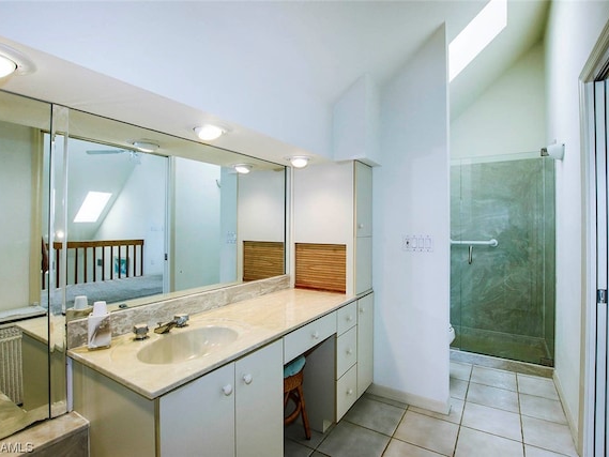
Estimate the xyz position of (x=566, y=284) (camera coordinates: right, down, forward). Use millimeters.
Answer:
(1940, 411, 2295)

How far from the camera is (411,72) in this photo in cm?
230

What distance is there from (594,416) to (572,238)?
3.48 feet

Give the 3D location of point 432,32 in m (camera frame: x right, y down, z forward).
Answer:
(0.88, -1.34, 2.13)

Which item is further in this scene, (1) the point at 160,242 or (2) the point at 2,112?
(1) the point at 160,242

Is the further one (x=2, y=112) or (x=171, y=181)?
(x=171, y=181)

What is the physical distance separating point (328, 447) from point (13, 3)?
234 centimetres

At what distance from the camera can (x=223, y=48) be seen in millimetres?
1376

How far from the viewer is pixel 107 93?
115 centimetres

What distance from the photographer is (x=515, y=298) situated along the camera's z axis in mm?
3287

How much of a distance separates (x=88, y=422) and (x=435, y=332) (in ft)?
6.68

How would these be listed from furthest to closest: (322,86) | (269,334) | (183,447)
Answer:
(322,86) → (269,334) → (183,447)

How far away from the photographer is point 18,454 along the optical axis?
1.00 metres

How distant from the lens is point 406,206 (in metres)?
2.34

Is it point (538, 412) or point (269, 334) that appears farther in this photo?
point (538, 412)

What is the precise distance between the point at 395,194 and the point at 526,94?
228 cm

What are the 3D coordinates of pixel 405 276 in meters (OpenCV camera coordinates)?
(0.76, 0.36, 2.35)

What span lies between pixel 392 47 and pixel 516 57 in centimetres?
220

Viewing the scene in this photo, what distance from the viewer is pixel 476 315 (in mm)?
3423

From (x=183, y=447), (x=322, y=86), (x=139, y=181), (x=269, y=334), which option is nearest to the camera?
(x=183, y=447)

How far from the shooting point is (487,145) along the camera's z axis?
3.55m

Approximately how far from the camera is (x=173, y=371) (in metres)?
1.08

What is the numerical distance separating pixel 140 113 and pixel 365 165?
1.56 meters
